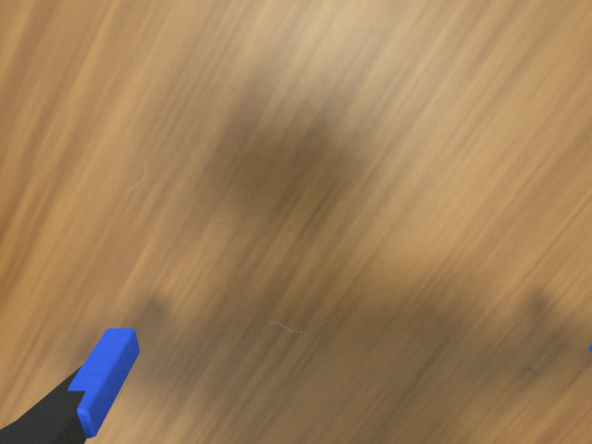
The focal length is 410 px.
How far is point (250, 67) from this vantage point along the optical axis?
0.104m

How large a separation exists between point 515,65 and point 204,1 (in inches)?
3.12

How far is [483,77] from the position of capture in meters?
0.103

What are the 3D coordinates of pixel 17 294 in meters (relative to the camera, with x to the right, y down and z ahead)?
(-0.082, 0.021, 0.120)

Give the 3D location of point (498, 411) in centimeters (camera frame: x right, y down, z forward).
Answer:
(6.2, 5.8, 12.4)

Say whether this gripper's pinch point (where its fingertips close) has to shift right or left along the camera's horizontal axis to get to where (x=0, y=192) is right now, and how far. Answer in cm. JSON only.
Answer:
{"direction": "left", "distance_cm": 9.7}

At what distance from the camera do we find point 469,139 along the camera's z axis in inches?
4.18

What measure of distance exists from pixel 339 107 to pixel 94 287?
0.086m

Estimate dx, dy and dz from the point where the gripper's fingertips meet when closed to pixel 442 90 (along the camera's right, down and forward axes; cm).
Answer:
(2.3, -6.0, 1.2)

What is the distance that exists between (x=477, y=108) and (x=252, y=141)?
0.059 meters

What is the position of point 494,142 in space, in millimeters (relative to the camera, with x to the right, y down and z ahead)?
(52, -21, 106)

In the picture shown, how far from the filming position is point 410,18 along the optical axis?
100 millimetres

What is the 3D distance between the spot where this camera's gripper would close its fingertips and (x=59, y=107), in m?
0.097

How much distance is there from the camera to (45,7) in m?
0.102

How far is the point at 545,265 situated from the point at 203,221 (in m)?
0.096

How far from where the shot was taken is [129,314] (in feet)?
0.394

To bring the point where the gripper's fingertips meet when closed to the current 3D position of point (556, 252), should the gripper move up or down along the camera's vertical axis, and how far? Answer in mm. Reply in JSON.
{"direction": "up", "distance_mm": 18}

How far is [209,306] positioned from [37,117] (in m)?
0.069

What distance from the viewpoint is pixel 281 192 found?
111mm

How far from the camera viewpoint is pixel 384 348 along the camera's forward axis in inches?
4.74

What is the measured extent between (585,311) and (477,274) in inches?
1.31

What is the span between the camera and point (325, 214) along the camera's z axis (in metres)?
0.112
